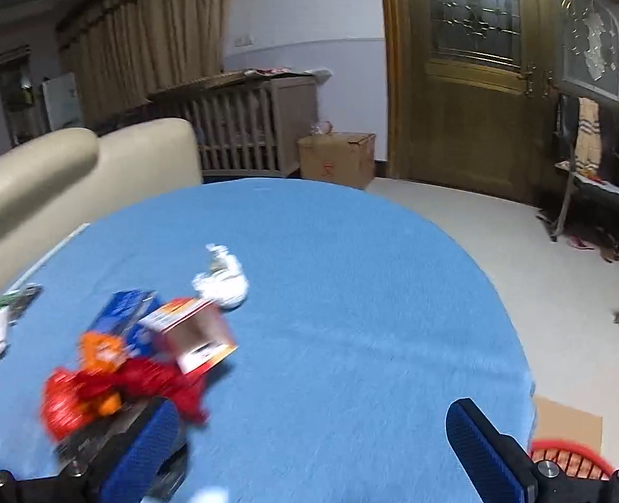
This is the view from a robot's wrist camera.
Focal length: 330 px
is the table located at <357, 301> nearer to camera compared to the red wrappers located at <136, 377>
no

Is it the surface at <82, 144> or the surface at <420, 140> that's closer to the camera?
the surface at <82, 144>

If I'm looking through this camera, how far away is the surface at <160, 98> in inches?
81.3 in

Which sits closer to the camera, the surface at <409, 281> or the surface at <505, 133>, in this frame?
the surface at <409, 281>

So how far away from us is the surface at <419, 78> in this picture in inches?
80.9 in

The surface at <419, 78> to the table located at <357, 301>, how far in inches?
90.9 in

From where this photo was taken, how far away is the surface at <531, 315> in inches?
43.8 in

